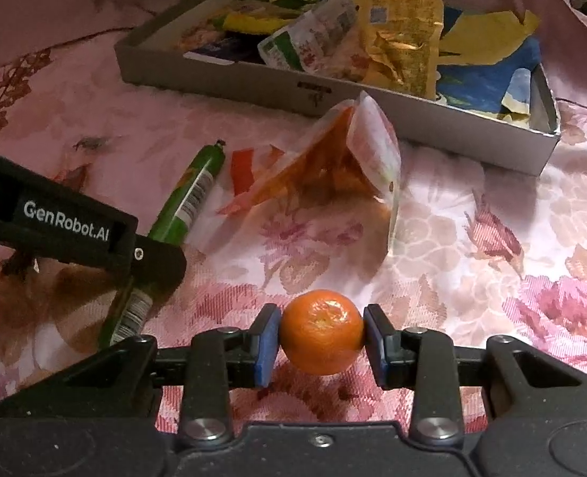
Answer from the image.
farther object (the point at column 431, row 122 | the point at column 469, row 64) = point at column 469, row 64
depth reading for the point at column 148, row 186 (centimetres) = 23.4
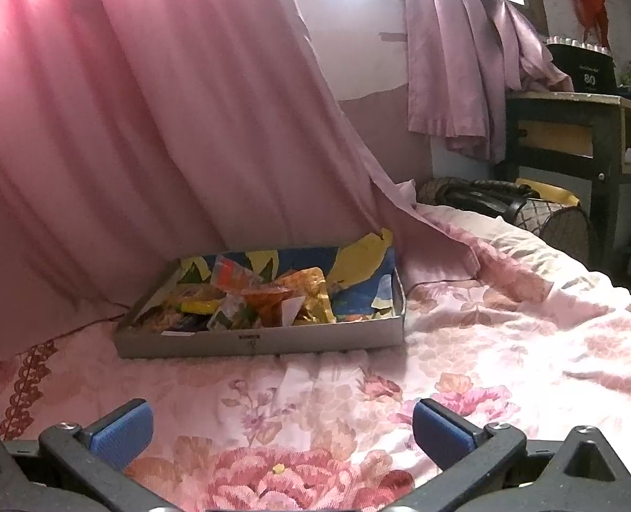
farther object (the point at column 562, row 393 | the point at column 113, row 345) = point at column 113, row 345
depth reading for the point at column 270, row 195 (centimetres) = 64.4
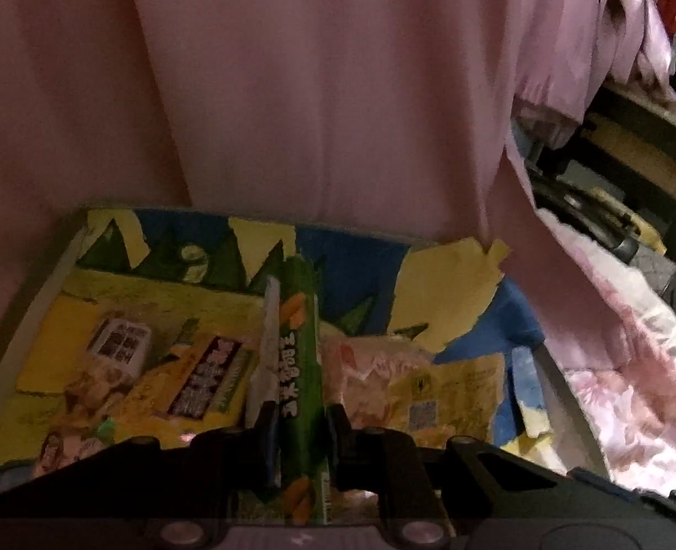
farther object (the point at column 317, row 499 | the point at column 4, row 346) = point at column 4, row 346
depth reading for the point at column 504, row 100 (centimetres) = 28.6
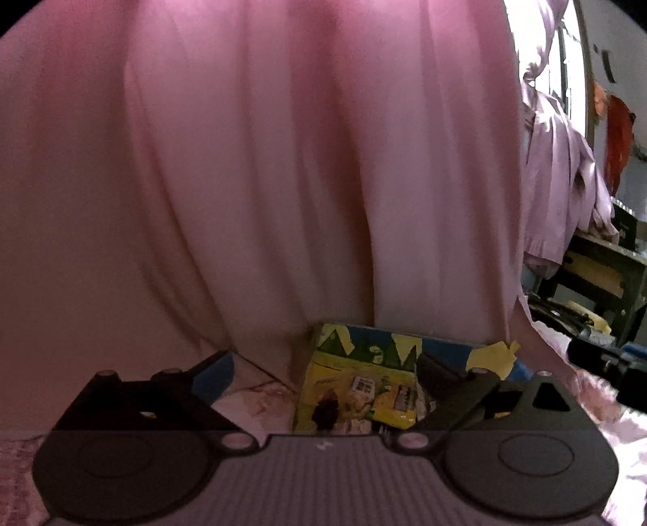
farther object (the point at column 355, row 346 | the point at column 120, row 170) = point at column 355, row 346
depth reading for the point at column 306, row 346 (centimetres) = 45.5
